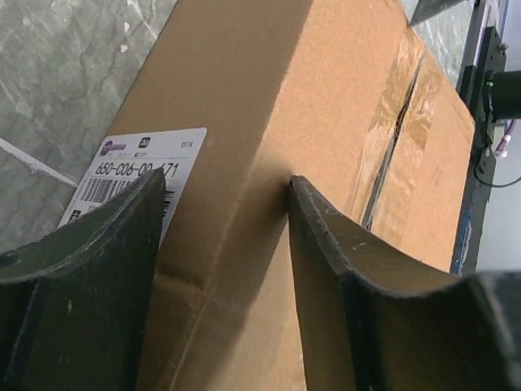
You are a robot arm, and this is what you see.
<question>Is the gripper going to be short of the white barcode label @ (124, 157) even after moving 60 mm in the direction it points?
[A] No
[B] Yes</question>
<answer>[A] No</answer>
<question>How far sideways must you move the gripper to be aligned with the white barcode label @ (124, 157)?
[A] 45 mm to the left
[B] 45 mm to the right</question>
<answer>[A] 45 mm to the left</answer>
